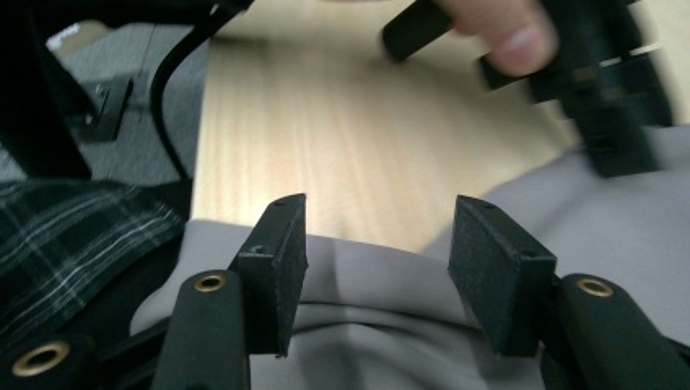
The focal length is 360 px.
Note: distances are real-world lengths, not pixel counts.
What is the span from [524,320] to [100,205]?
263mm

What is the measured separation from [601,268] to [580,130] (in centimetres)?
6.1

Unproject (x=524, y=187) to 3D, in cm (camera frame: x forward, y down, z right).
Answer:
(17.3, -0.4, 8.8)

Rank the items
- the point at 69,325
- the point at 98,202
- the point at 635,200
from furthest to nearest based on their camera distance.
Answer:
1. the point at 98,202
2. the point at 69,325
3. the point at 635,200

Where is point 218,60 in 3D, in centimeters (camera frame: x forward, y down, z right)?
(23.3, -8.9, -8.3)

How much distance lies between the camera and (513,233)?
7.8cm

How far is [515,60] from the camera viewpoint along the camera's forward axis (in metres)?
0.136

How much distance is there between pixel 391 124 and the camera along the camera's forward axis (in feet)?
0.650

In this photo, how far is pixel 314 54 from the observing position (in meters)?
0.236

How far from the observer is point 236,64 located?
0.231 metres

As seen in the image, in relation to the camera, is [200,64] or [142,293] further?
[200,64]

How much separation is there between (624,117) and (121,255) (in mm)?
275

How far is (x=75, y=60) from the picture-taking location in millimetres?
1377

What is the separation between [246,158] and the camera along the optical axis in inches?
7.31

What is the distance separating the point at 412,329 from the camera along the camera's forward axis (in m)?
0.116

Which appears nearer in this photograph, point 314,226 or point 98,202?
point 314,226

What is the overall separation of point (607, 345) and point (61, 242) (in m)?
0.271

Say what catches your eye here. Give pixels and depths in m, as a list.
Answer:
- cloth [619,236]: 0.157 m
- plaid sleeve [74,236]: 0.221 m
